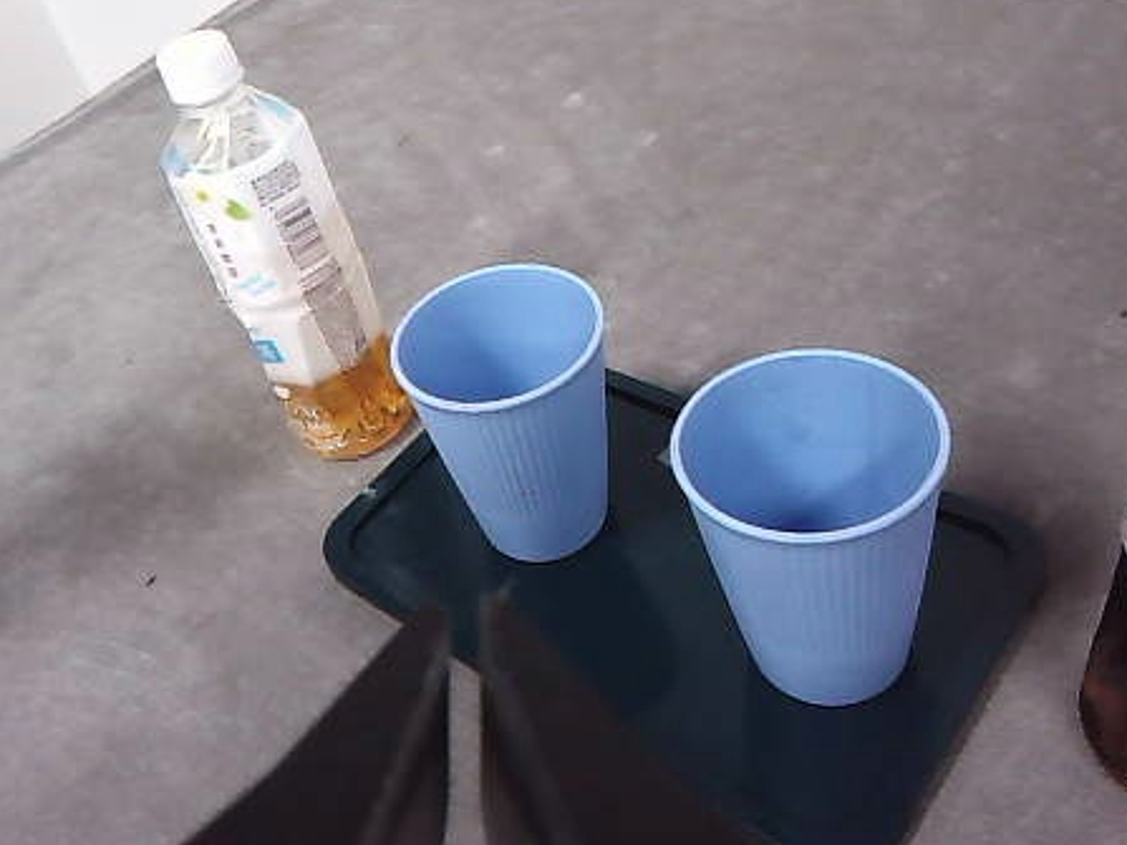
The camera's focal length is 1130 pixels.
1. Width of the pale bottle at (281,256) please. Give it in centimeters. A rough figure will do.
6
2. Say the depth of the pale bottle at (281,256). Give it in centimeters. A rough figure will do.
47
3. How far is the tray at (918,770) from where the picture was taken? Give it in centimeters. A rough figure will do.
38
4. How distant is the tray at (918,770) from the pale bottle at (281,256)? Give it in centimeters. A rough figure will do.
30
